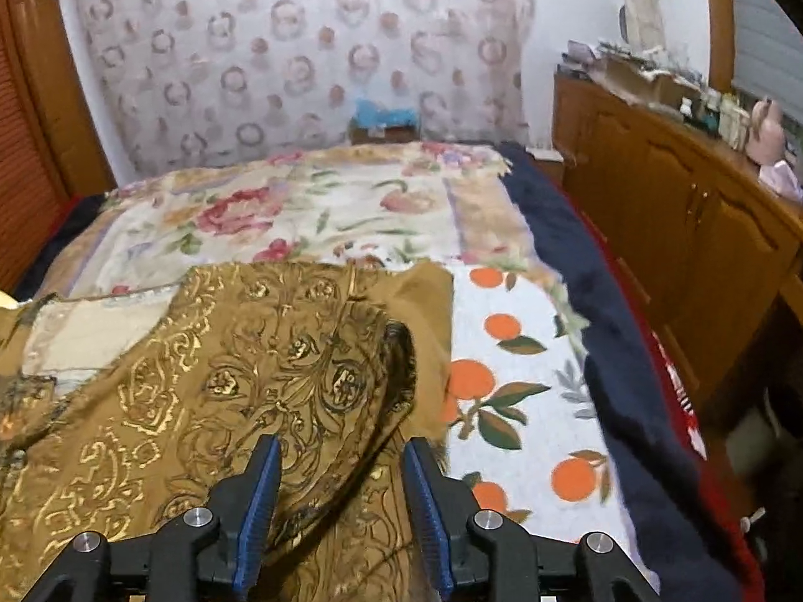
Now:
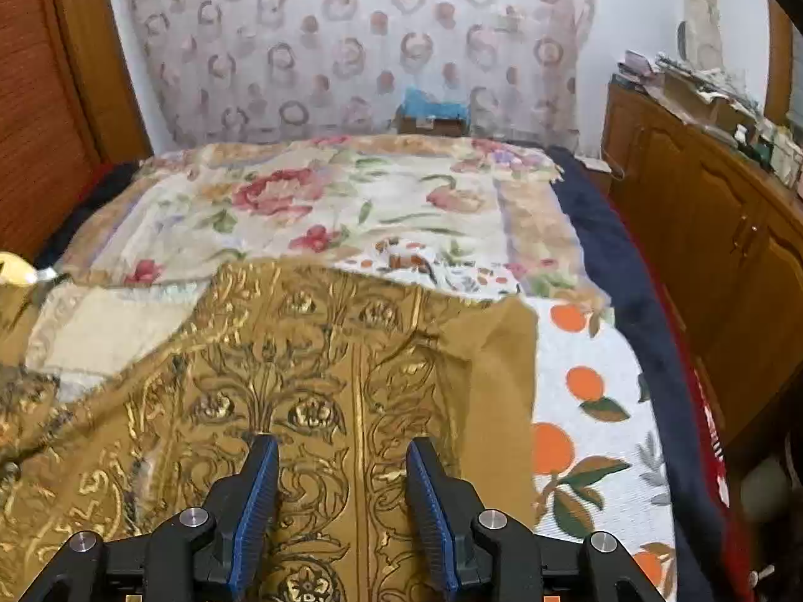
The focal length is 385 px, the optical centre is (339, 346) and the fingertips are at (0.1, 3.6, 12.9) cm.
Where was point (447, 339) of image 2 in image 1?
[372, 300]
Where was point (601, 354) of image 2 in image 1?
[516, 303]
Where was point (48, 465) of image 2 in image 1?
[51, 446]
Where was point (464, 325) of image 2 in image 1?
[383, 286]
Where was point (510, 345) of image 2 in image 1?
[421, 294]
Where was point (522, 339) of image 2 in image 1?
[432, 288]
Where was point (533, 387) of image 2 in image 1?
[450, 331]
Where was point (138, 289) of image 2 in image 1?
[119, 297]
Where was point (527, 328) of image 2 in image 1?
[437, 283]
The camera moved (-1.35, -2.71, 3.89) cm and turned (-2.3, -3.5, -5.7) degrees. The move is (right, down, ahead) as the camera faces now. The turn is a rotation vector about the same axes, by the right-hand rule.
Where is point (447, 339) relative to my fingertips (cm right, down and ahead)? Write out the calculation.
Match in image 1: (372, 300)
Lens distortion: small
Corrected for the turn = (372, 300) rotated by (2.3, 3.5, 5.7) degrees = (401, 289)
Parallax in y = 289 - 339 = -50 px
Pixels from centre = 289 - 346 = -57 px
Depth = (focal length * move down - pixels from centre * move ahead) / parallax = (385 * (-2.71) - (-57) * 3.89) / (-50) = (-1043.35 - (-221.73)) / (-50) = -821.62 / (-50) = 16.4 cm
Right of the camera = (x - centre x) * depth / focal length = (447 - 339) * 16.4 / 385 = 4.6 cm
Down from the camera = (y - centre y) * depth / focal length = (339 - 346) * 16.4 / 385 = -0.3 cm
Offset = (right, down, depth) - fingertips = (4.6, -0.3, 16.4) - (0.1, 3.6, 12.9) = (4.5, -3.9, 3.5) cm
Between the fingers? no
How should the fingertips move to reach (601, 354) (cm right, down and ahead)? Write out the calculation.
Match in image 1: (516, 303)
Lens distortion: too large to triangulate
Estimated depth: about 16.6 cm
Right of the camera: about 13.6 cm
Down from the camera: about 0.4 cm
Offset = (right, down, depth) - fingertips = (13.6, 0.4, 16.6) - (0.1, 3.6, 12.9) = (13.5, -3.2, 3.7) cm
Between the fingers? no
